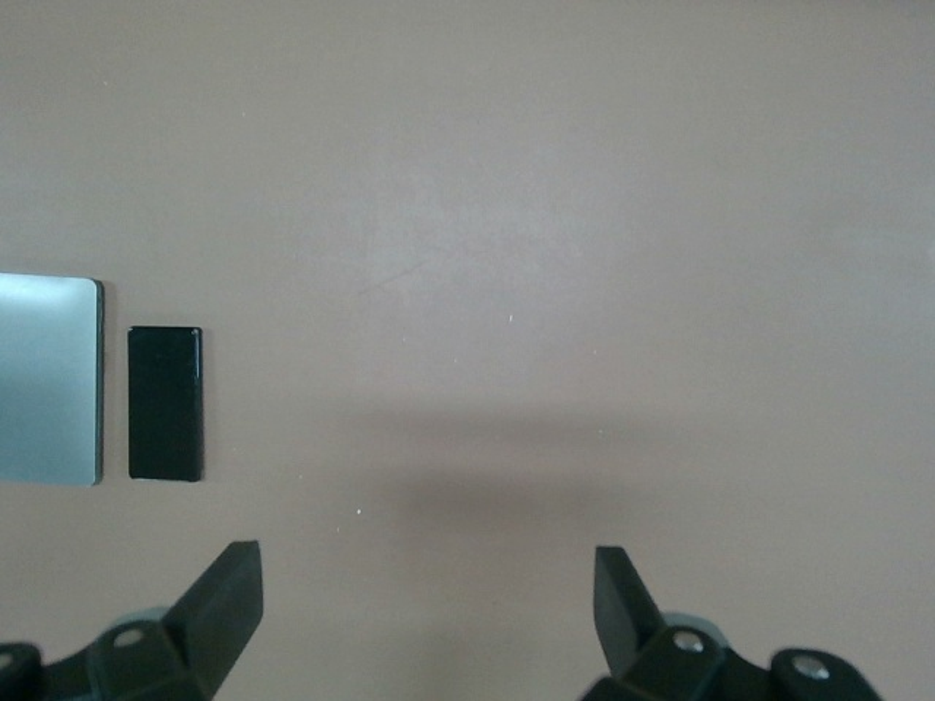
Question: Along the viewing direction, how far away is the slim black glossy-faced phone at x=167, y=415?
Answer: Approximately 567 mm.

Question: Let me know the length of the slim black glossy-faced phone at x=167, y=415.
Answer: Approximately 155 mm.

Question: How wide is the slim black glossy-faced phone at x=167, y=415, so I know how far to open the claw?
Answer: Approximately 75 mm.

